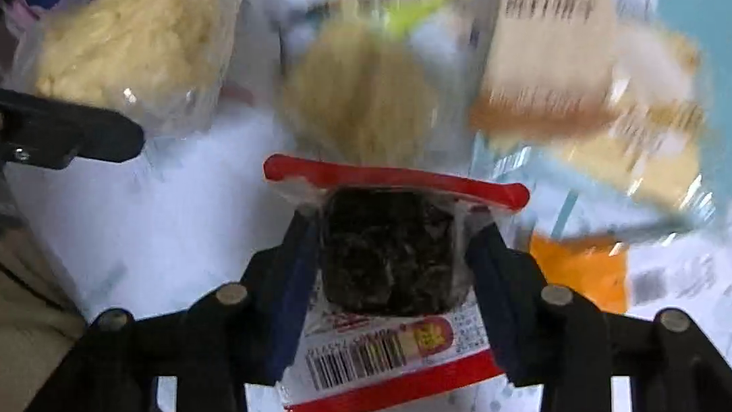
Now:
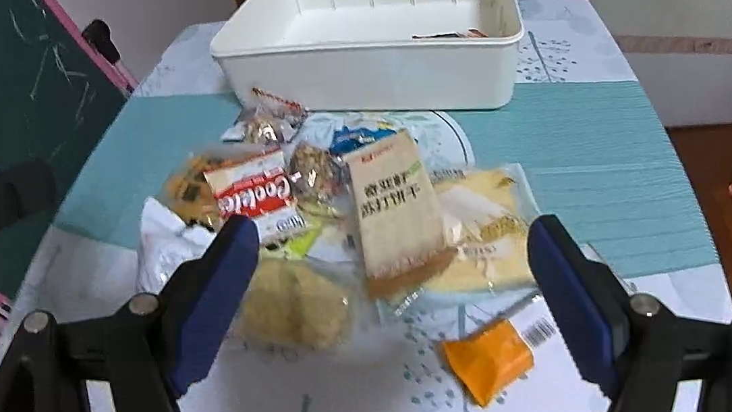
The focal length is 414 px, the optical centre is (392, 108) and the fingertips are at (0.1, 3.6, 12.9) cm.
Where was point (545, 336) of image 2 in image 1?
[652, 296]
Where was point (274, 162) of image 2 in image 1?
out of view
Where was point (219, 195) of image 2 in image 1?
out of view
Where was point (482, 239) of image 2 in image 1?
[648, 119]
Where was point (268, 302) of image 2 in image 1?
[327, 74]
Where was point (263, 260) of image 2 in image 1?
[346, 17]
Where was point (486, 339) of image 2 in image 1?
[588, 260]
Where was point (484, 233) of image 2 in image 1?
[654, 113]
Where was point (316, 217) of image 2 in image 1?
out of view
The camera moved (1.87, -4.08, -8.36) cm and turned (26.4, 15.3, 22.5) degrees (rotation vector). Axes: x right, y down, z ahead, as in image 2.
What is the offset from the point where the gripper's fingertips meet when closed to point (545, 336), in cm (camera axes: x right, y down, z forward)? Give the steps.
Same point in image 1: (652, 296)
Lens distortion: too large to triangulate
Depth by eye ~ 21.7 cm
Right of the camera ~ 9.6 cm
Down from the camera ~ 14.3 cm
Offset = (right, down, depth) - fingertips = (9.6, 14.3, 21.7) - (0.1, 3.6, 12.9) = (9.5, 10.7, 8.8) cm
Is that point where the fingertips would close? no
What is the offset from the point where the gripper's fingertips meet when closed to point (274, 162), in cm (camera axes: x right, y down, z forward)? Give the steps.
Same point in image 1: out of view, so can't triangulate
Depth by eye ~ 32.2 cm
Right of the camera ~ -9.5 cm
Down from the camera ~ 4.4 cm
Offset = (right, down, depth) - fingertips = (-9.5, 4.4, 32.2) - (0.1, 3.6, 12.9) = (-9.6, 0.8, 19.3) cm
Is that point where the fingertips would close? no
